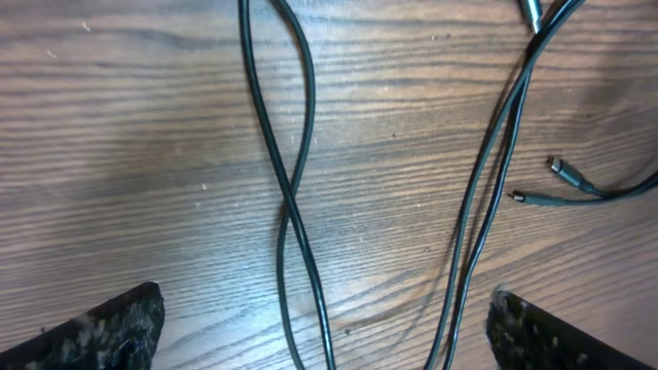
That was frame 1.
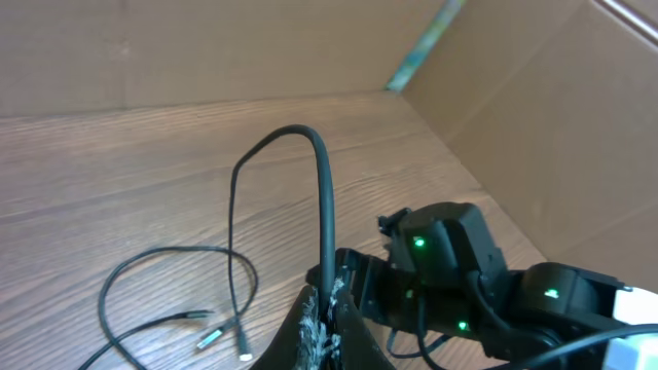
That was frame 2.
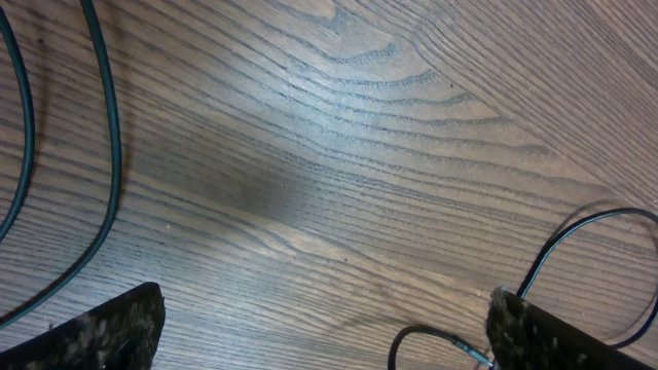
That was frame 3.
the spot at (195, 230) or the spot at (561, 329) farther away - the spot at (195, 230)
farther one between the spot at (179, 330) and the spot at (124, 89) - the spot at (179, 330)
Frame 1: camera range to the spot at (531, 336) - 7.6 centimeters
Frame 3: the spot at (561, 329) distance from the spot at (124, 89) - 18.7 centimeters
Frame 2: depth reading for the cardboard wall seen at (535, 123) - 77.3 centimeters
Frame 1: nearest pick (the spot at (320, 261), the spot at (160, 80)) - the spot at (160, 80)
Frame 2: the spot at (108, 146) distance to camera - 49.6 centimeters
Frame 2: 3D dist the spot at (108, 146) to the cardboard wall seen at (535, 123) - 86.0 centimeters
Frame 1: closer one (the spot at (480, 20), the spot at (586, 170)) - the spot at (480, 20)
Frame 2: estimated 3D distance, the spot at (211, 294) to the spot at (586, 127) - 79.9 centimeters
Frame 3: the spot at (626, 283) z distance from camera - 32.2 centimeters
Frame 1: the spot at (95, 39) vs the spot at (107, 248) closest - the spot at (95, 39)
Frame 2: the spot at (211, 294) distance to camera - 43.3 centimeters
